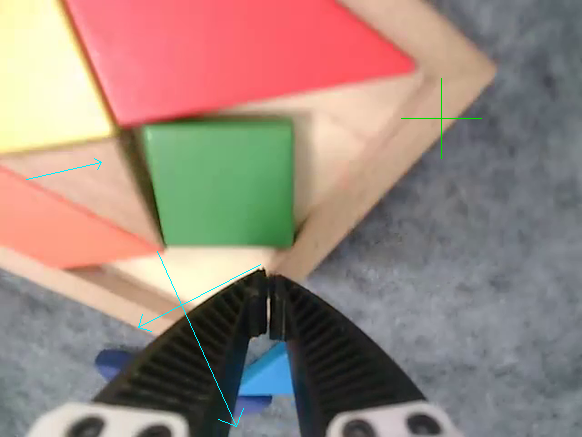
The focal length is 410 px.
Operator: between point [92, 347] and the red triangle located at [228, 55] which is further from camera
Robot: point [92, 347]
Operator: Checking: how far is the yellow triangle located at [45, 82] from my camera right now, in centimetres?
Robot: 9.4 centimeters
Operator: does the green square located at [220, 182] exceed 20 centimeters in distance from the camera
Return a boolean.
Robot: false
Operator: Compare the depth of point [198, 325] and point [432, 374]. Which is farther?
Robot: point [432, 374]
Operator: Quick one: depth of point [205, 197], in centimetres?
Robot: 11.1 centimeters
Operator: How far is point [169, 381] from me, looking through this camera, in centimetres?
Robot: 8.4 centimeters
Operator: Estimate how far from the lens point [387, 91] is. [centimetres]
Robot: 10.1 centimeters
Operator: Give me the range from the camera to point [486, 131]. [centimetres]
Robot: 10.8 centimeters
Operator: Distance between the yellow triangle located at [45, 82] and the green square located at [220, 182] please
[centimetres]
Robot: 4.5 centimeters
